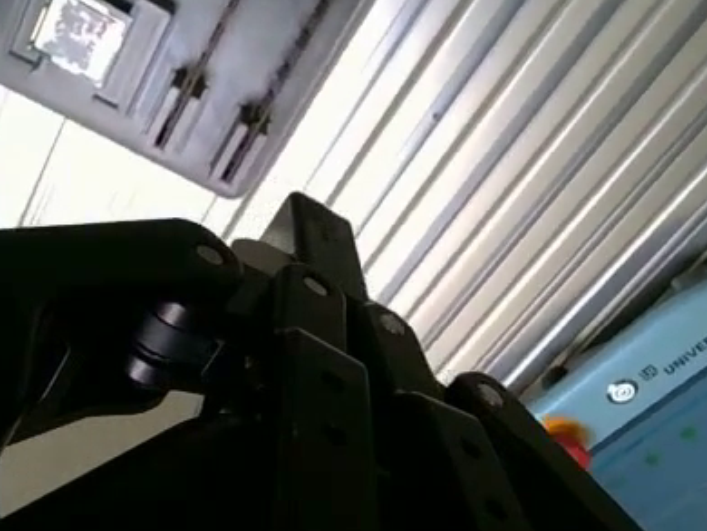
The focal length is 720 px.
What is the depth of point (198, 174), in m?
0.37
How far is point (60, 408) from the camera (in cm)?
9.7
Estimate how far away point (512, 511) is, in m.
0.08
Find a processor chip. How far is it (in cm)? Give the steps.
Pixel: (82, 31)
Edge pixels: (42, 13), (118, 52)
Size in the image = sqrt((118 - 42)^2 + (52 - 13)^2) = 85 px
Physical size: about 3.7 cm
Distance from the camera = focal length * physical size / size in the image = 720 * 3.7 / 85 = 31.3 cm
